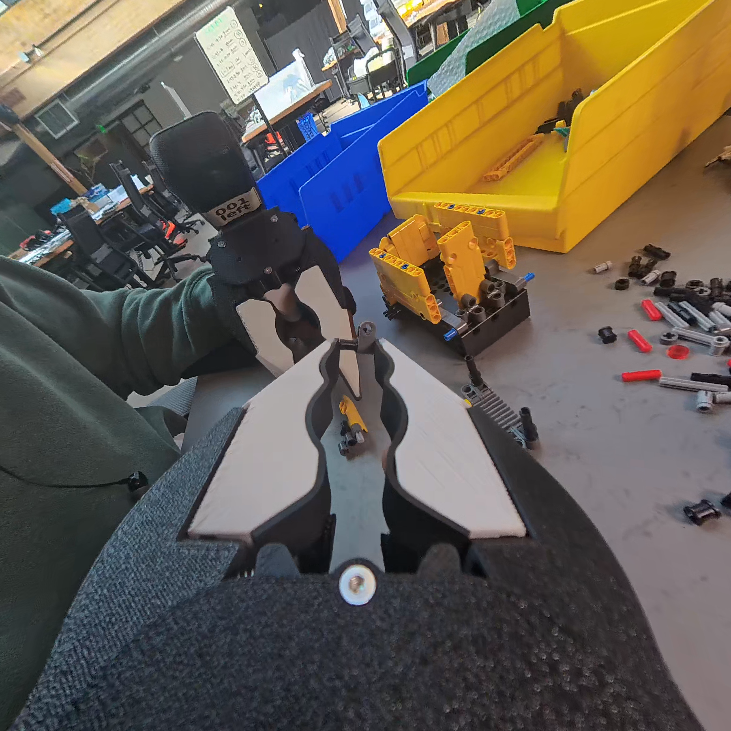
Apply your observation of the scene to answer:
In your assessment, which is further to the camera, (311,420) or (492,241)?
(492,241)

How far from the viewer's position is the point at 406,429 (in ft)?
0.286

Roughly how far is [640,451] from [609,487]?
0.024m

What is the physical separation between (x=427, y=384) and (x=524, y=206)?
0.683 feet

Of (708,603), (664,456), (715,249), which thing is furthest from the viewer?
(715,249)

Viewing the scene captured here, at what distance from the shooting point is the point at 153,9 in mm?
4942

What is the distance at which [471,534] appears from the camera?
0.204 feet

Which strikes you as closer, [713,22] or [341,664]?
[341,664]

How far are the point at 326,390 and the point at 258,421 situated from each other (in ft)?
0.077

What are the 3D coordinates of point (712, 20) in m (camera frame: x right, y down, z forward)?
(0.219, -0.218, 0.215)

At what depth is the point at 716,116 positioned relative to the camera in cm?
28.8

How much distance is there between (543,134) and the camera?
40.7 cm

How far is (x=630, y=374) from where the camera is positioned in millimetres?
177

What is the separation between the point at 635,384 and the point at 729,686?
0.121 meters

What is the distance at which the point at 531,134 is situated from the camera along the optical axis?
16.93 inches

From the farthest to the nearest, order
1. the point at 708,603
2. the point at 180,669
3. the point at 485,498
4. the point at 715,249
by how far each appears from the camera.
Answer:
the point at 715,249
the point at 708,603
the point at 485,498
the point at 180,669

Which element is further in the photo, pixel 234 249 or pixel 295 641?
pixel 234 249

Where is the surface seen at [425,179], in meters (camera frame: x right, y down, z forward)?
(0.069, -0.215, 0.385)

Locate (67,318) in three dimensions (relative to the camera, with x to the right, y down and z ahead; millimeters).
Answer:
(-300, -47, 325)

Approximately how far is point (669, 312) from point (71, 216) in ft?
12.540

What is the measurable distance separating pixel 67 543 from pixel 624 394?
1.077ft

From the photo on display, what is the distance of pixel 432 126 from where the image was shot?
36.7 cm

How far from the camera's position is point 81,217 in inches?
108.09
